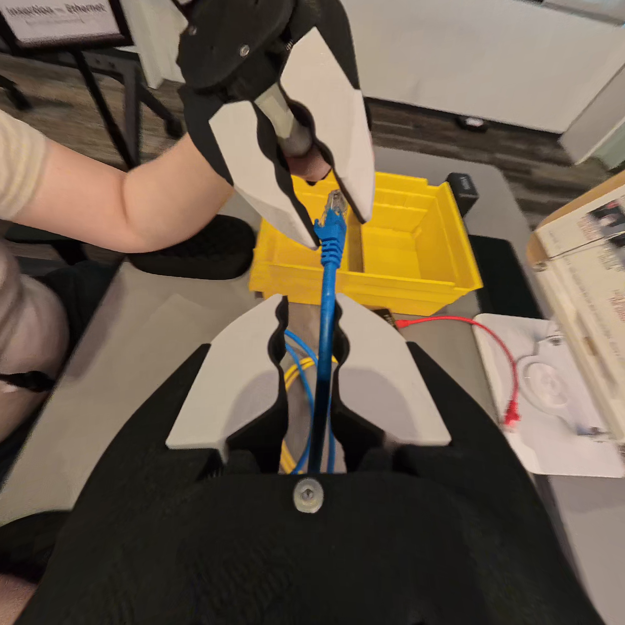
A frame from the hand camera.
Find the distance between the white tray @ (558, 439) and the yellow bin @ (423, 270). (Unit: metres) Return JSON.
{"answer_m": 0.30}
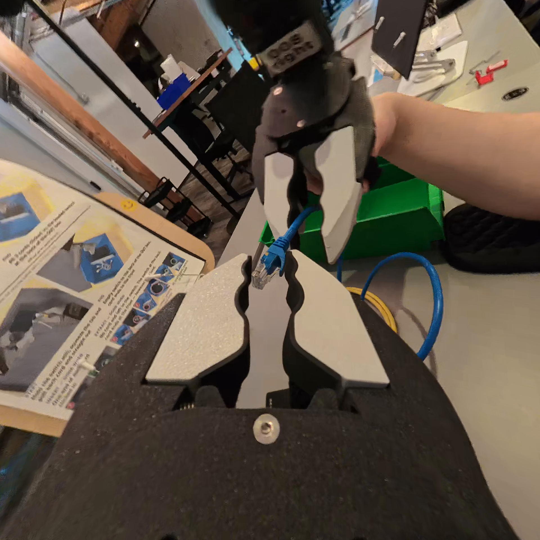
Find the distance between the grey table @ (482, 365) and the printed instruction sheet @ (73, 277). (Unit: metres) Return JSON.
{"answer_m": 0.53}
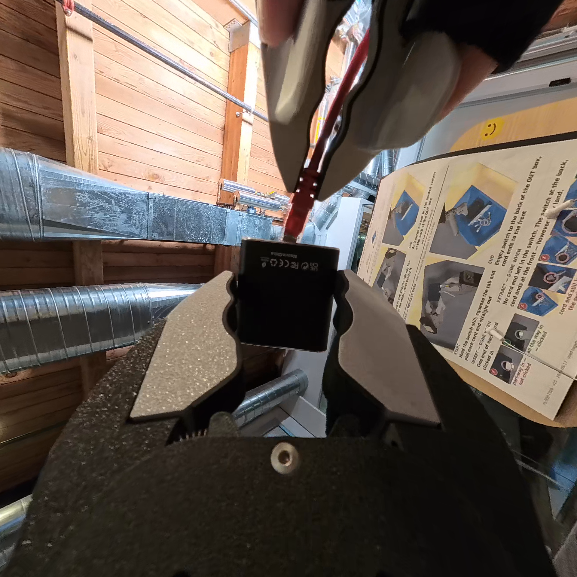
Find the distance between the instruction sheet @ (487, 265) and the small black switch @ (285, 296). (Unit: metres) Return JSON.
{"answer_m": 0.32}
